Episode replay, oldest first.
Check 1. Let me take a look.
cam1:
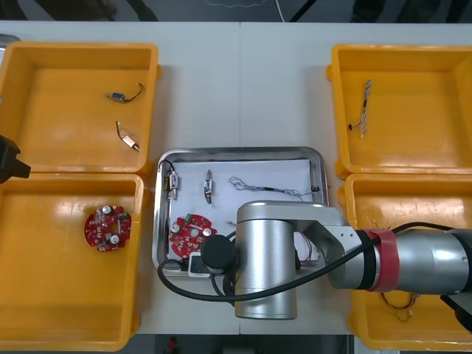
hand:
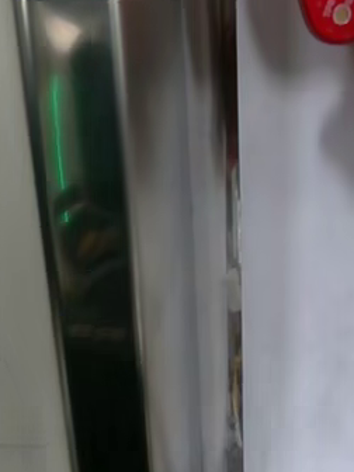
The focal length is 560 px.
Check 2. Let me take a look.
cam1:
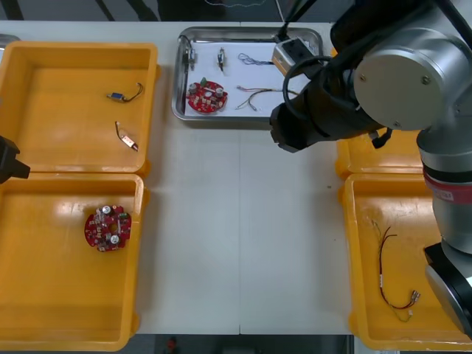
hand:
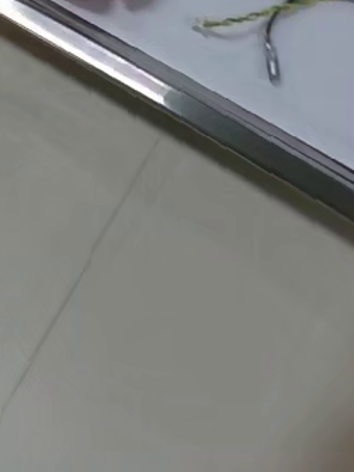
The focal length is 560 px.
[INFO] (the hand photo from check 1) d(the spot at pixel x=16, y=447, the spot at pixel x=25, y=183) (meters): 0.053
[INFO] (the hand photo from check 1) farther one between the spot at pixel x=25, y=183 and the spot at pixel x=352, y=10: spot at pixel x=25, y=183
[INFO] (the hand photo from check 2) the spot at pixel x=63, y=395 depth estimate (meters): 0.280
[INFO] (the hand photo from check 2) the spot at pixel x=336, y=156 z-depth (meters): 0.272
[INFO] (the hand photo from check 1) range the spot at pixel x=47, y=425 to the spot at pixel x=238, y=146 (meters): 0.064
